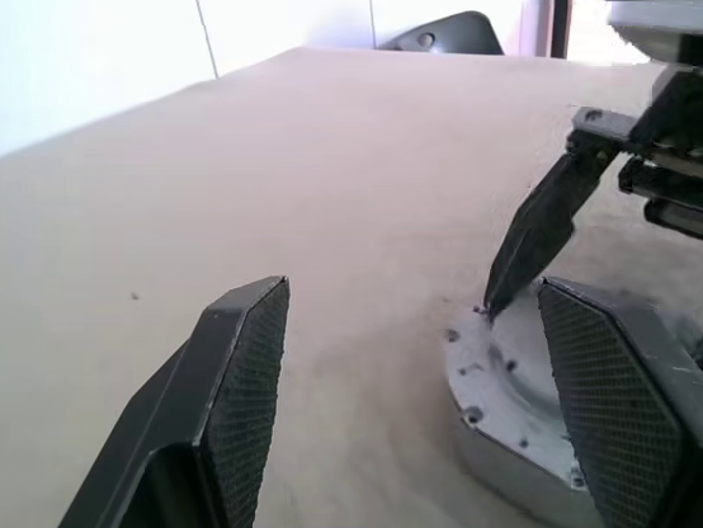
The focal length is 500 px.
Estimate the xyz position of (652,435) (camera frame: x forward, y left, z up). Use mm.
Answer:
(61, -38, -22)

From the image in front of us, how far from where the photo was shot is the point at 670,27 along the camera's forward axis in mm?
114

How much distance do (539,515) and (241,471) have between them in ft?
0.408

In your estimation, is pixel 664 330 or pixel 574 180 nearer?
pixel 664 330

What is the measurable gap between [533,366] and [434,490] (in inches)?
2.32

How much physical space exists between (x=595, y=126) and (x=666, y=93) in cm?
2.5

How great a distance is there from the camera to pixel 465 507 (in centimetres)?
17.4

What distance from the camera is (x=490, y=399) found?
16.2 centimetres

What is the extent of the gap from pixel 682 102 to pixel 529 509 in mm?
140

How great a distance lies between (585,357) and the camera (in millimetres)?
80

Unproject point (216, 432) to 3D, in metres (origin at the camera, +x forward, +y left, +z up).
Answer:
(0.063, 0.017, -0.021)

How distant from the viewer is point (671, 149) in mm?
159

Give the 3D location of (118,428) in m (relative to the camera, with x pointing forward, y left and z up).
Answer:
(0.063, 0.029, -0.020)

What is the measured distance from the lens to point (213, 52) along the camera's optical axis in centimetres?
72.8

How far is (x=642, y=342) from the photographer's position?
0.226 feet

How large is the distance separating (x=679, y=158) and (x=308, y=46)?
2.602 feet

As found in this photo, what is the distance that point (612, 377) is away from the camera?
0.071 metres

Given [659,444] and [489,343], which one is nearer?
[659,444]

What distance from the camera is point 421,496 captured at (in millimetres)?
179

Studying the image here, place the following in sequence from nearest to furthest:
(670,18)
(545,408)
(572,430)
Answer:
(572,430)
(670,18)
(545,408)

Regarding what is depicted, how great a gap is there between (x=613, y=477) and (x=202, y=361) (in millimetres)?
61

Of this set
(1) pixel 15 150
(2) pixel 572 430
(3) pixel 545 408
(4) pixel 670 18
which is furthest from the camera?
(1) pixel 15 150

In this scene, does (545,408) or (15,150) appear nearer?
(545,408)
